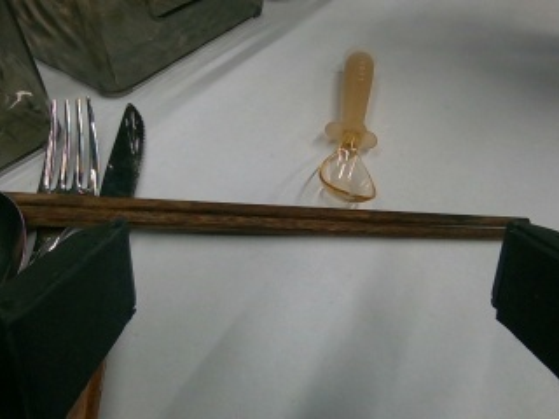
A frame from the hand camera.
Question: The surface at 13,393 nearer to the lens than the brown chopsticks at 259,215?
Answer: Yes

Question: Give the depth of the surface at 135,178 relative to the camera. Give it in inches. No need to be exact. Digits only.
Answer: 7

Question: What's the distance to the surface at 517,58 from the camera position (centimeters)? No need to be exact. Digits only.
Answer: 29

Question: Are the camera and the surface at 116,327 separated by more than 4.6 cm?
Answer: Yes

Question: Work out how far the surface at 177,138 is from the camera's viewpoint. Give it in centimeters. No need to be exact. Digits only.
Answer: 19

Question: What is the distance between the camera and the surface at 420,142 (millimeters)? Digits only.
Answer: 212

